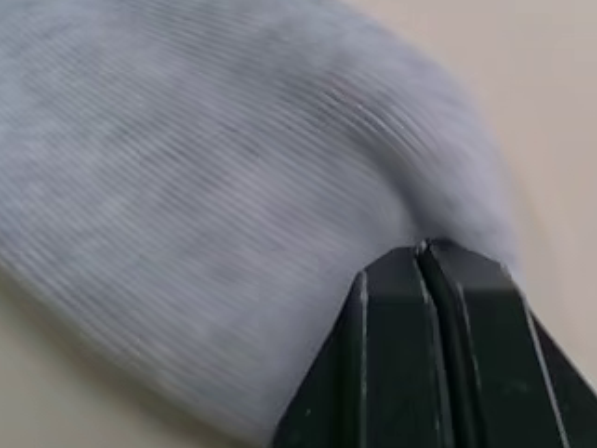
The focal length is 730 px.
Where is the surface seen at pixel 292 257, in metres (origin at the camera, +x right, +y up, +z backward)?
(0.000, -0.004, -0.097)

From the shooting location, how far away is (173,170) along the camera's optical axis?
103 millimetres

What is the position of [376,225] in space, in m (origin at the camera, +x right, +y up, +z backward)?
(0.011, 0.000, -0.097)

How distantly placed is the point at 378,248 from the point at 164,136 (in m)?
0.035

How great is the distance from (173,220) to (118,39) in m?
0.039

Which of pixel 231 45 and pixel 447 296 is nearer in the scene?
pixel 447 296

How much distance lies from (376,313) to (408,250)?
0.015m

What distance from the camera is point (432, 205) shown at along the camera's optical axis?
92 mm

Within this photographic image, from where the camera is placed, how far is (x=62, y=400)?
0.290 feet

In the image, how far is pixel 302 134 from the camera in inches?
4.05

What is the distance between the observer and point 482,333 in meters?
0.067

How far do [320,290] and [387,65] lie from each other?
0.109 ft

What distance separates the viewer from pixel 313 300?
9.4 cm

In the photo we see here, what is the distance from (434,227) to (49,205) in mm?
49

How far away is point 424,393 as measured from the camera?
0.206ft

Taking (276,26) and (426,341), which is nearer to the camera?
(426,341)

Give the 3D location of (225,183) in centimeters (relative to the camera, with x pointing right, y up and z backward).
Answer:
(-1.0, 0.6, -10.2)

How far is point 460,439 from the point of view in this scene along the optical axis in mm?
61

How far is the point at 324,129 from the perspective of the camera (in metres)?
0.102

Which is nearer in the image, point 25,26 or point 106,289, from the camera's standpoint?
point 106,289

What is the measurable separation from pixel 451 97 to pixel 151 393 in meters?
0.055
